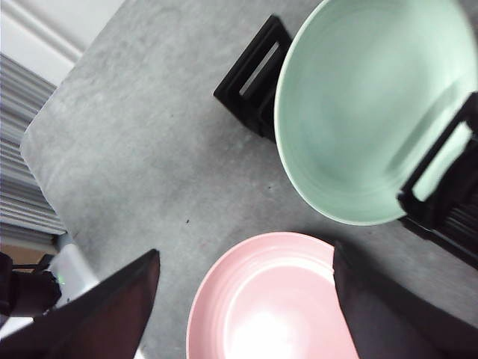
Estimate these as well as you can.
1. Along the direction of approach, how far does the green plate located at (367, 97) lie ahead of the tips (cm)? Tell me briefly.
Roughly 19.7 cm ahead of the tips.
2. Along the direction of approach, how far does the pink plate located at (262, 314) lie ahead of the tips (cm)? Tell me briefly.
Roughly 17.4 cm ahead of the tips.
3. Estimate the vertical offset, in the gripper's own frame, from the end-effector axis to the pink plate located at (262, 314). In cm, please. Tell me briefly.
Nudge it 18.9 cm down.
4. How far to the side of the end effector does the green plate located at (367, 97) lie (cm)? Reply in plain English.
For the green plate located at (367, 97): 10.6 cm to the right.
5. How big is the sideways gap from the hand to the pink plate located at (262, 314), and which way (cm)? Tell me briefly.
About 1.8 cm to the right.
